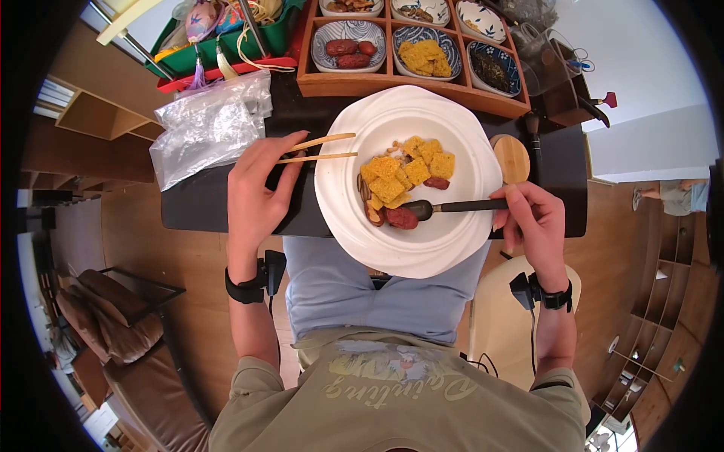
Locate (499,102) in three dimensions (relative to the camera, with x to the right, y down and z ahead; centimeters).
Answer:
(17.5, -16.1, 25.6)

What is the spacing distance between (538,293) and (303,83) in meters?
0.424

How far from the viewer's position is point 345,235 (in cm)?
24.3

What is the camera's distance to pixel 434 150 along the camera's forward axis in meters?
0.268

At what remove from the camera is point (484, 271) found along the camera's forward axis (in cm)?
63.0

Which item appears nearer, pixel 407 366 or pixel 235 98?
pixel 235 98

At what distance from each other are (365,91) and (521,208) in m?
0.236

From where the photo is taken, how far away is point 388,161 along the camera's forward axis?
259 millimetres

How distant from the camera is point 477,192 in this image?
0.257 metres

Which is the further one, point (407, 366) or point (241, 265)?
point (407, 366)

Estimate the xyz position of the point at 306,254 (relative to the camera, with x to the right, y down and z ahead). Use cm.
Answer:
(-13.7, 7.2, 46.4)

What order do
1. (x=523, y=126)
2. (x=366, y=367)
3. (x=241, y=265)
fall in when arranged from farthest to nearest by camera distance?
(x=523, y=126) → (x=366, y=367) → (x=241, y=265)

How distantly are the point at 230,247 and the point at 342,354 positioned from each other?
0.226 meters

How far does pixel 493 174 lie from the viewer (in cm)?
25.6

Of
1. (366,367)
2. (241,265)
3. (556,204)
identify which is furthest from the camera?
(366,367)

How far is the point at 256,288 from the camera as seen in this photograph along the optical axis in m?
0.268

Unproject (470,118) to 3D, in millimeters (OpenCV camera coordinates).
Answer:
(120, -123, 247)

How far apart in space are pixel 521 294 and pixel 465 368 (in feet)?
0.482

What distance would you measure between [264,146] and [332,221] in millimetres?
107

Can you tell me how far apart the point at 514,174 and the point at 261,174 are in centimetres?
32.4

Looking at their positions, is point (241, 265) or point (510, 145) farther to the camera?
point (510, 145)

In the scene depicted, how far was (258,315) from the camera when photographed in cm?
29.4

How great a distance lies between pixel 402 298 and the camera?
44.2 centimetres
